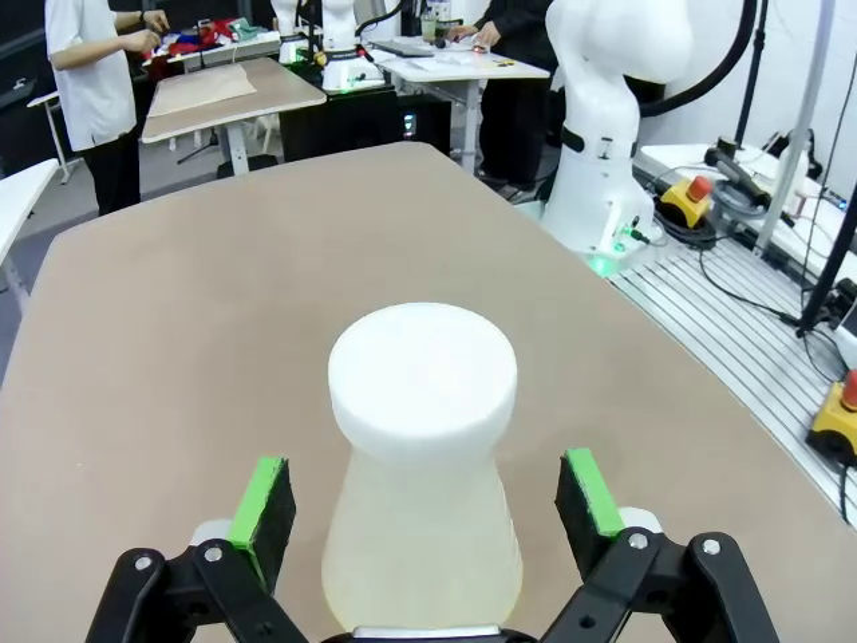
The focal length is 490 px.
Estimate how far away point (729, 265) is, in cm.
73.1
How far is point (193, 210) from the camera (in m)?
0.569
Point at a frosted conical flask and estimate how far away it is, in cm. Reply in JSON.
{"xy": [421, 555], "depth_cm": 13.7}
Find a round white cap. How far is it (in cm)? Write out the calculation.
Location: (421, 374)
Edges: (331, 389), (516, 372)
Size in pixels = √((516 - 331)² + (389 - 372)²) = 186 px
True size ≈ 4.7 cm
Depth = focal length × true size / size in pixels = 490 × 4.7 / 186 = 12.4 cm
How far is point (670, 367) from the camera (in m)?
0.362
